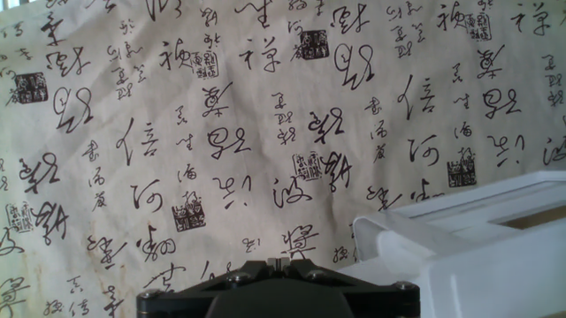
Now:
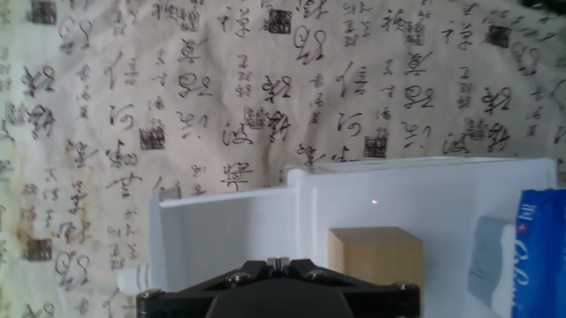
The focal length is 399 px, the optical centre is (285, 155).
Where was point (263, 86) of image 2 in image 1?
[310, 125]
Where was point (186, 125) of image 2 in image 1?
[227, 193]
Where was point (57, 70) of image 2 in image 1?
[60, 154]
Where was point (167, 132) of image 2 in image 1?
[206, 205]
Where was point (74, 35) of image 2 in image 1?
[73, 109]
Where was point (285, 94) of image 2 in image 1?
[337, 130]
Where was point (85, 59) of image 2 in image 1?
[90, 135]
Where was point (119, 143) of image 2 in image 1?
[151, 229]
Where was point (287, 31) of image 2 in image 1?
[325, 53]
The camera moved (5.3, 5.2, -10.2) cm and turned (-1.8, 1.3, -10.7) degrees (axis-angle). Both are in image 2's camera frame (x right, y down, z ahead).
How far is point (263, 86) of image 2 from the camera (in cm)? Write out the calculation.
Same point in image 1: (310, 125)
Lens distortion: small
Without the rotation = (310, 125) rotated by (1.8, -1.3, 10.7) degrees = (307, 117)
Disparity in x = 307 - 263 = 44 px
Pixels from centre = 307 - 285 = 22 px
Depth = (focal length * move right - pixels from centre * move ahead) / disparity = (399 * 5.3 - 22 * (-10.2)) / 44 = (2114.7 - (-224.4)) / 44 = 2339.1 / 44 = 53.2 cm
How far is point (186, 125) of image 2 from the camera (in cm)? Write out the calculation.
Same point in image 1: (227, 193)
Lens distortion: small
Without the rotation = (227, 193) rotated by (1.8, -1.3, 10.7) degrees = (213, 168)
Disparity in y = 168 - 125 = 43 px
Pixels from centre = 168 - 155 = 13 px
Depth = (focal length * move down - pixels from centre * move ahead) / disparity = (399 * 5.2 - 13 * (-10.2)) / 43 = (2074.8 - (-132.6)) / 43 = 2207.4 / 43 = 51.3 cm
